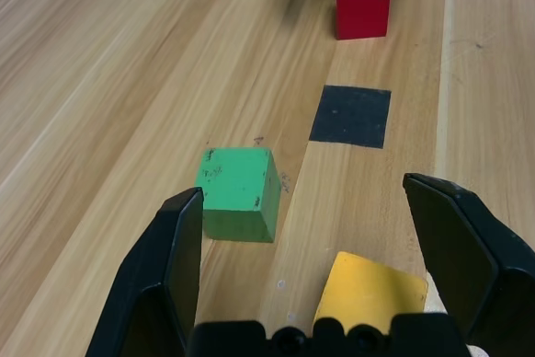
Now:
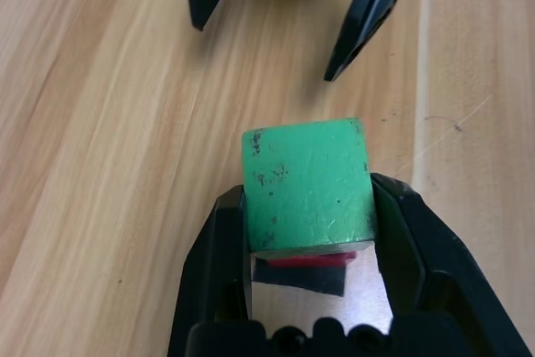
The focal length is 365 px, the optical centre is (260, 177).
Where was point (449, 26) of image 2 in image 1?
out of view
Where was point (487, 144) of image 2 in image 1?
[504, 54]
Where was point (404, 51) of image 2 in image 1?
[433, 5]
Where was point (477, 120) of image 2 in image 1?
[495, 41]
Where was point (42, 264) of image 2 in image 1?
[153, 133]
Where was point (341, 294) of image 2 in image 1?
[380, 146]
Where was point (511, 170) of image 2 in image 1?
[526, 68]
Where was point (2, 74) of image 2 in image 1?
[138, 35]
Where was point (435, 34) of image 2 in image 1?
out of view
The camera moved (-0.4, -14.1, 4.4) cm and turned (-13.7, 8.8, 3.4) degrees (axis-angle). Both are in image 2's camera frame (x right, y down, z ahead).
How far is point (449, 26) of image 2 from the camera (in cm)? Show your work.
Match in image 1: out of view, so can't triangulate
Estimated depth ≈ 24.0 cm
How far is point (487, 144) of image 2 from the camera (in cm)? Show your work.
Match in image 1: (504, 54)
Lens distortion: small
Without the rotation = (504, 54) rotated by (13.7, -8.8, -3.4) degrees = (442, -51)
Shift in y = -51 - 144 = -195 px
Pixels from centre = -51 - 177 = -228 px
Depth = (focal length * move down - pixels from centre * move ahead) / shift = (365 * (-14.1) - (-228) * 4.4) / (-195) = (-5146.5 - (-1003.2)) / (-195) = -4143.3 / (-195) = 21.2 cm
